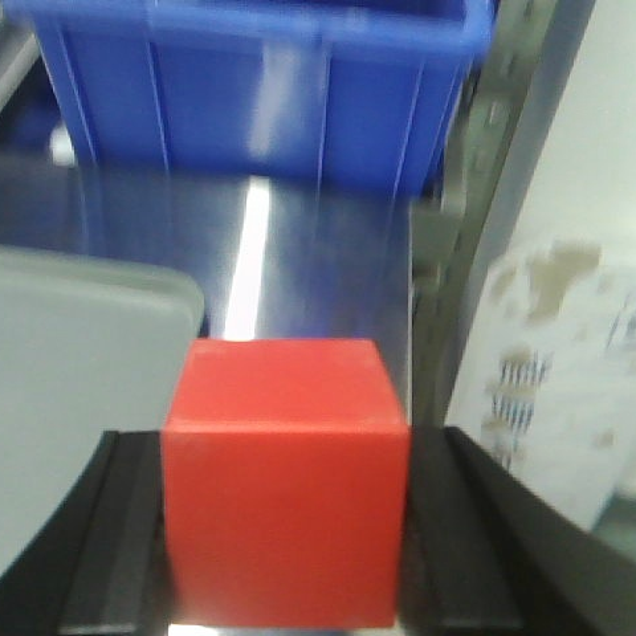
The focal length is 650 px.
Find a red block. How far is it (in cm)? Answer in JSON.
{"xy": [284, 517], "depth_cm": 8.6}
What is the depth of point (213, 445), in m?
0.082
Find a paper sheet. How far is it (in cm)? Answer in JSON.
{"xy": [577, 357], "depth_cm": 89.5}
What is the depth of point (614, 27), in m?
0.642
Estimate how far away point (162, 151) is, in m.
0.561
